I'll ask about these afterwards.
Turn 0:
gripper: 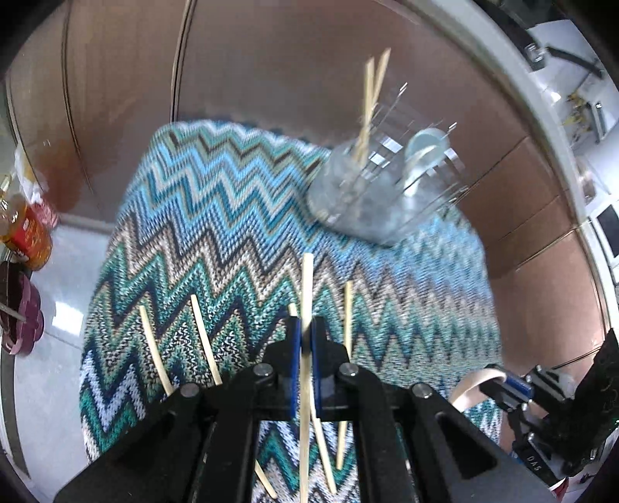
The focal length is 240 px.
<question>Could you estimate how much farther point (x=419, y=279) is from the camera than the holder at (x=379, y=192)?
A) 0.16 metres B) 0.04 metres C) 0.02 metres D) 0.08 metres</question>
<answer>D) 0.08 metres</answer>
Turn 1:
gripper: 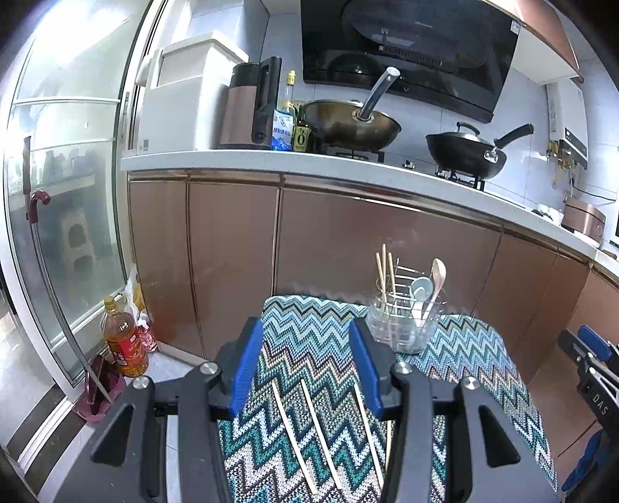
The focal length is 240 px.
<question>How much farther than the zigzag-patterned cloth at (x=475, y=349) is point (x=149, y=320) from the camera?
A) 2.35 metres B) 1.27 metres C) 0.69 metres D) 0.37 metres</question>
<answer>D) 0.37 metres</answer>
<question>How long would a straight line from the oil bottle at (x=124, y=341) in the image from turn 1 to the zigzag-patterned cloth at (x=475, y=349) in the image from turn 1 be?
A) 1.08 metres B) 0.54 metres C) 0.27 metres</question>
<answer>A) 1.08 metres</answer>
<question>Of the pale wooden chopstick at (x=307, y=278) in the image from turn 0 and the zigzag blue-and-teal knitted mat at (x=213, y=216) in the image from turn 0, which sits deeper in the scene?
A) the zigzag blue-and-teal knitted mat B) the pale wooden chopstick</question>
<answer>A) the zigzag blue-and-teal knitted mat</answer>
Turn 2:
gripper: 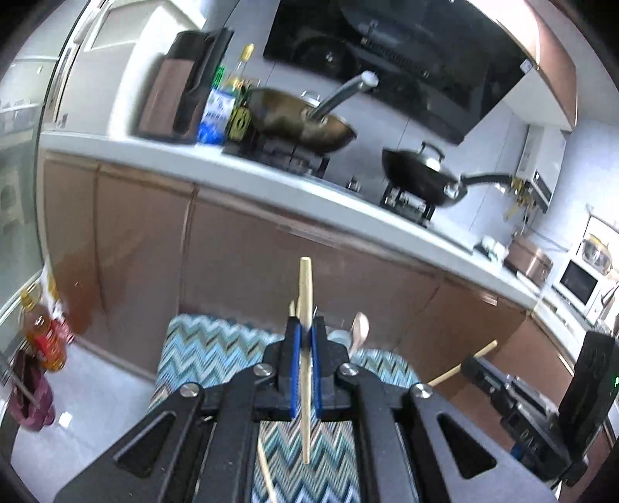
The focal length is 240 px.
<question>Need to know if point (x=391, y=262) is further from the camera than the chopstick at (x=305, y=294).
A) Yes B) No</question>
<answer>A) Yes</answer>
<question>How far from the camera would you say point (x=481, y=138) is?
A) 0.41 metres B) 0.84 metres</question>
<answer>B) 0.84 metres</answer>
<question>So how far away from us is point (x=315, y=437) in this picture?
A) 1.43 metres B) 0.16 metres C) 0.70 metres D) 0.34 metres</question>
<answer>D) 0.34 metres</answer>
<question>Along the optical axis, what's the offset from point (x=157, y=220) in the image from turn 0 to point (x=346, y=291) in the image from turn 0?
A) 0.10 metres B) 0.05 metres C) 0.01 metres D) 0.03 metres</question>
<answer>B) 0.05 metres</answer>
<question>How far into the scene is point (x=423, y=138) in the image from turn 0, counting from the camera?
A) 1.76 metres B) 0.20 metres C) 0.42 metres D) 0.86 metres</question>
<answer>B) 0.20 metres</answer>
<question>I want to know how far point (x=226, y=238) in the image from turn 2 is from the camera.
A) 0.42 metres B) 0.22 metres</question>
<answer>A) 0.42 metres</answer>
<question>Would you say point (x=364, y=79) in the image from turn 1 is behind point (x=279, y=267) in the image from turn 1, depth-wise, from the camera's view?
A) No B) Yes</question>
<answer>B) Yes</answer>
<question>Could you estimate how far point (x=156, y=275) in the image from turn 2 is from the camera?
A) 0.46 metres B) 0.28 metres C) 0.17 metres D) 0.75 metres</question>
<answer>A) 0.46 metres</answer>
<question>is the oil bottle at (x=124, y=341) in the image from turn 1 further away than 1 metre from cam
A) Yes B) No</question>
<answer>B) No</answer>
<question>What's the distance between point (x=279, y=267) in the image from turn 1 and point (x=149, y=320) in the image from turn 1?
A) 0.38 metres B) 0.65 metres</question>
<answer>B) 0.65 metres</answer>
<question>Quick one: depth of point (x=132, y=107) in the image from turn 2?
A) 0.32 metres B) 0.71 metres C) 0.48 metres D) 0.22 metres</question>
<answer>A) 0.32 metres</answer>
